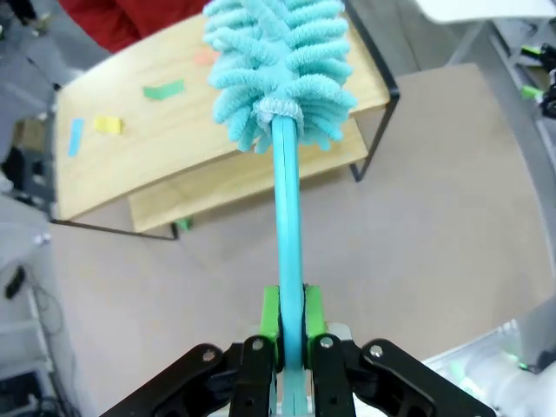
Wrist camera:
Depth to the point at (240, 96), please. 12.4 cm.
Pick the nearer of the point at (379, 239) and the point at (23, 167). The point at (379, 239).
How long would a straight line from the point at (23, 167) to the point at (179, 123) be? 183.8 cm.
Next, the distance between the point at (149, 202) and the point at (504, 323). 75.1 cm.
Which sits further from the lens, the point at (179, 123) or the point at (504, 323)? The point at (504, 323).
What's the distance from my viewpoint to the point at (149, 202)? 49.6 cm.
